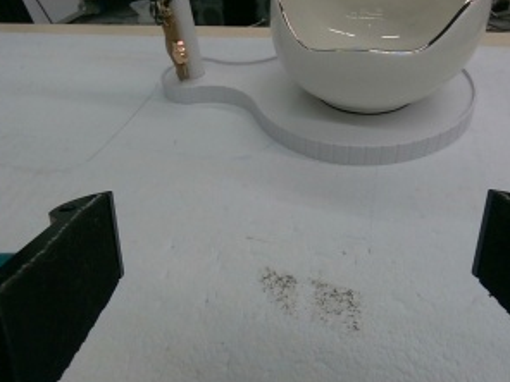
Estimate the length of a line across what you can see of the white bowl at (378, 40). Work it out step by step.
True span ≈ 11.8 cm
Opposite edges: (276, 49), (474, 49)
Apparent span = 474 − 276 = 198 px
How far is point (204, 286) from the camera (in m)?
0.191
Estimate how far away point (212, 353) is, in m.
0.166
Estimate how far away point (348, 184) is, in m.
0.233
